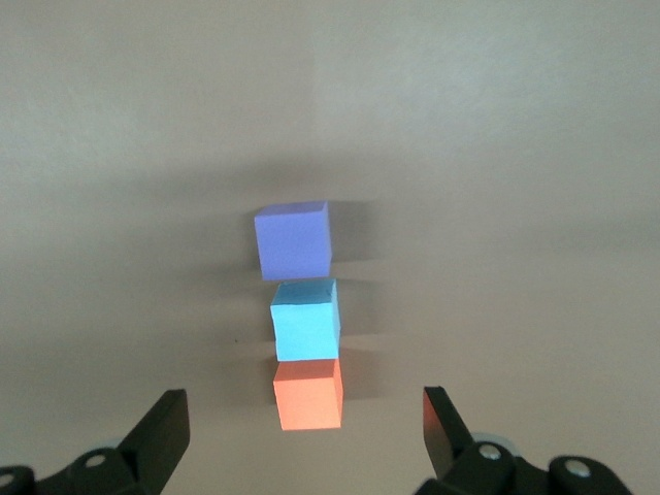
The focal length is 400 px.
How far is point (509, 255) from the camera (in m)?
0.40
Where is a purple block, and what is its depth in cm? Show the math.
Location: (294, 239)
Edges: (257, 244), (330, 238)
Apparent size = sqrt((330 - 257)^2 + (244 - 238)^2) = 73 px
Physical size: about 6.5 cm
Depth = focal length * physical size / apparent size = 400 * 6.5 / 73 = 35.6 cm
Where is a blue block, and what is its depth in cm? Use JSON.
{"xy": [305, 318], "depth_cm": 37.2}
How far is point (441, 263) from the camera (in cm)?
41.0
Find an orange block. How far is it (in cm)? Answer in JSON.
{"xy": [308, 393], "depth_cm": 39.9}
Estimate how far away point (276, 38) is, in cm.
35.7
